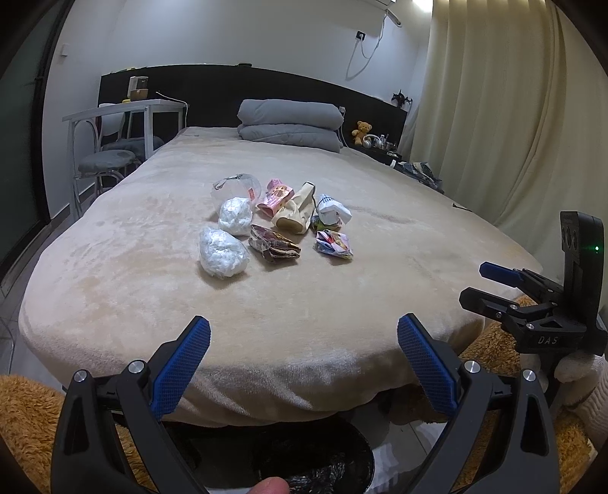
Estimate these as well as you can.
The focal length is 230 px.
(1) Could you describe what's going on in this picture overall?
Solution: A bedroom is seen from behind a pair of dark gripper jaws with blue pads, facing a large bed with a beige cover. A small heap of crumpled wrappers and plastic lies on the bed, and a second gripper is visible on the right. Further back there are grey bedding, a teddy bear, a table with chairs, and a pale curtain.
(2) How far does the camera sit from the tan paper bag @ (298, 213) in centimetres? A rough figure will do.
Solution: 35 centimeters.
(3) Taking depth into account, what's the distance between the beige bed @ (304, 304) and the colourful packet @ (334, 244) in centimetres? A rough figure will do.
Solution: 11 centimeters.
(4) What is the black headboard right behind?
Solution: The black headboard is right behind the grey folded bedding at the far end of the bed.
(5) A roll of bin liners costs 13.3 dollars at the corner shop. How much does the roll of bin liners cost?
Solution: The roll of bin liners costs 13.3 dollars.
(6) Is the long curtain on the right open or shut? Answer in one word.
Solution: Shut
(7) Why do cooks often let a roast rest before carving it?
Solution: Resting lets the juices settle back through the meat, so less runs out when it is cut.
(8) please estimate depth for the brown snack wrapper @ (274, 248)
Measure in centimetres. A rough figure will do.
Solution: 28 centimeters.
